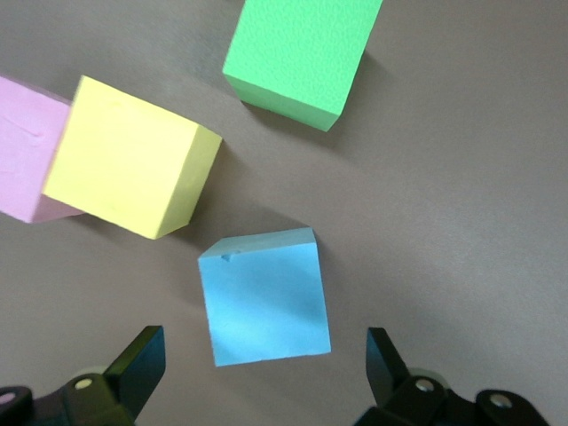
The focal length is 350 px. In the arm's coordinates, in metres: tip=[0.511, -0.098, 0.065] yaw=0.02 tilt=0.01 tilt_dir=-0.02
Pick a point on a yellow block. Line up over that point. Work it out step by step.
Yellow block: pixel (124, 169)
Where the gripper would land: (266, 337)
Error right in the image ≈ -0.068 m
Error up in the image ≈ 0.086 m
Image right, in the arm's axes = (cos(yaw), sin(yaw)) = (cos(0.02), sin(0.02)) = (1.000, 0.020)
Image up, in the arm's axes = (-sin(yaw), cos(yaw)) = (-0.020, 1.000)
Move = error right · image right + error up · image up = -0.068 · (1.000, 0.020) + 0.086 · (-0.020, 1.000) = (-0.070, 0.085) m
Target = tip + move = (0.511, -0.098) + (-0.070, 0.085) = (0.441, -0.013) m
Length of the move = √((-0.070)² + 0.085²) = 0.110 m
Lined up already (within 0.02 m)? 0.110 ≥ 0.02, so no
